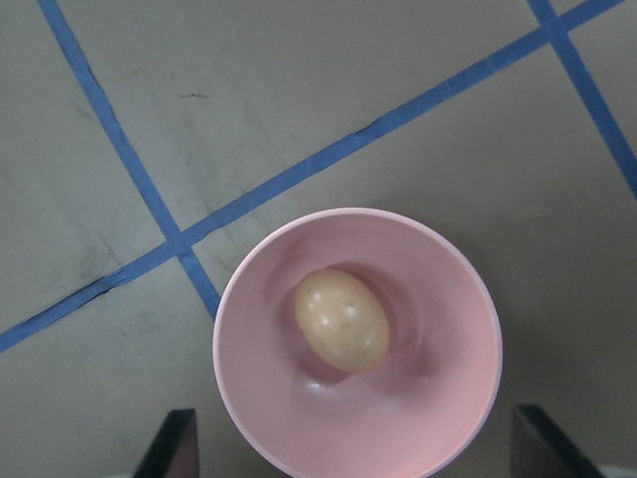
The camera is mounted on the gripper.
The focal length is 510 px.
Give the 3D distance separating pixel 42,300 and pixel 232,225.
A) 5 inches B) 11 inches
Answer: A)
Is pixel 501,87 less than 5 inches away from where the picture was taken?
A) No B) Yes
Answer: A)
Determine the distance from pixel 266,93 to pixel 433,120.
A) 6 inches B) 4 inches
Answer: B)
